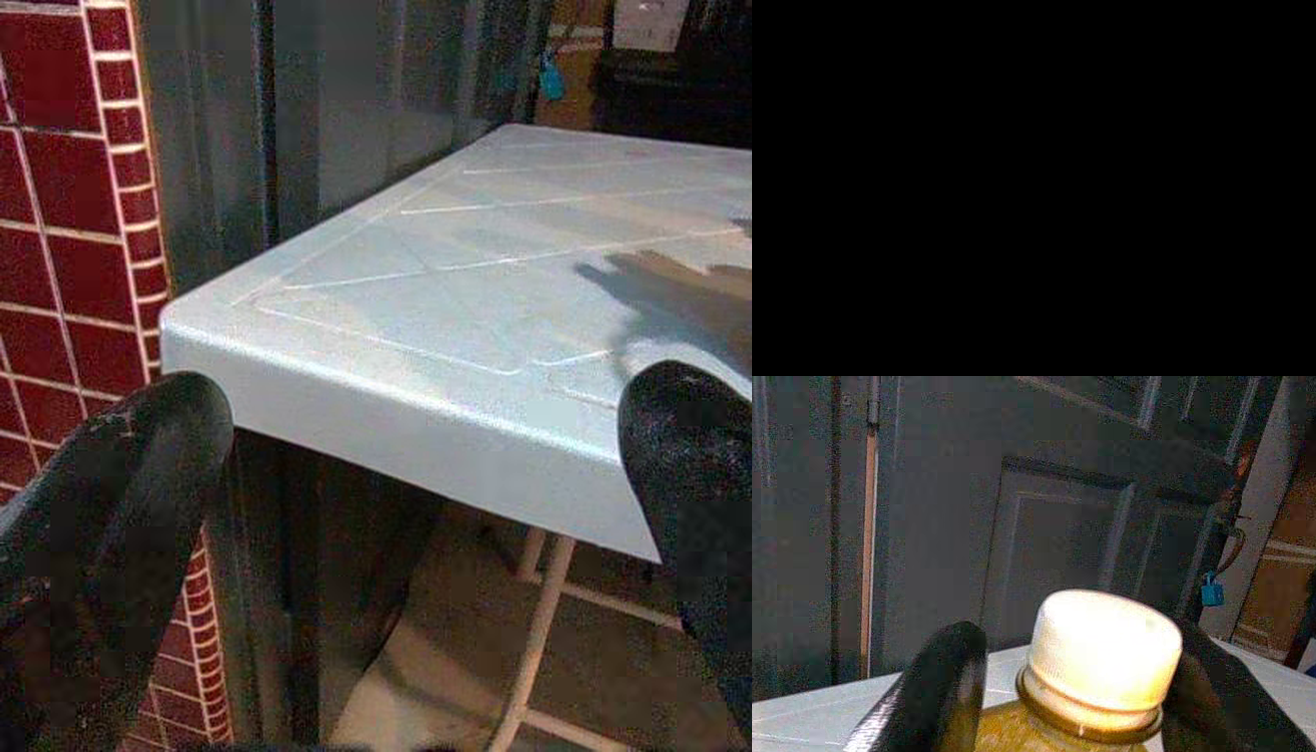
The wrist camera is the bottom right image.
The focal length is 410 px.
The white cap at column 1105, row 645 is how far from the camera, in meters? 0.070 meters
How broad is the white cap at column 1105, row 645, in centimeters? 2.8 centimeters
